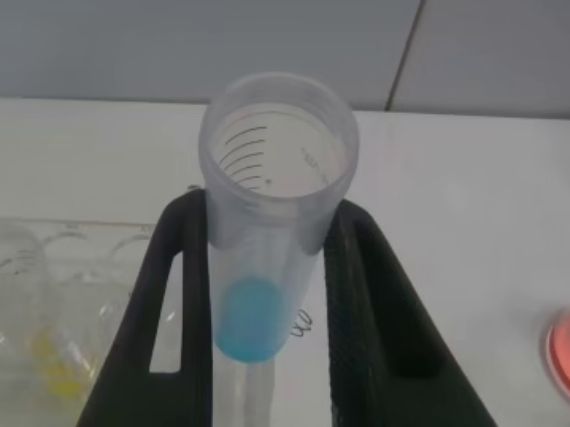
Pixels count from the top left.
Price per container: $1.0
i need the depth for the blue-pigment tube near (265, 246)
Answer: 0.115 meters
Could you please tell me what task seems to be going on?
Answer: The gripper seems to be picking up or moving a clear plastic container.
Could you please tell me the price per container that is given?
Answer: $1.0
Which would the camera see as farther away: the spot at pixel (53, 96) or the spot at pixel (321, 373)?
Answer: the spot at pixel (53, 96)
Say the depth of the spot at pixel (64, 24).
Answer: 0.363 meters
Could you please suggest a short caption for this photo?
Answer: Gripper holding a clear plastic tube
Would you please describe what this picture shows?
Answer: A dark two-fingered gripper holds a clear, graduated plastic container with something blue at the bottom, above a white surface with other clear containers at the left and a red round object at the right edge.
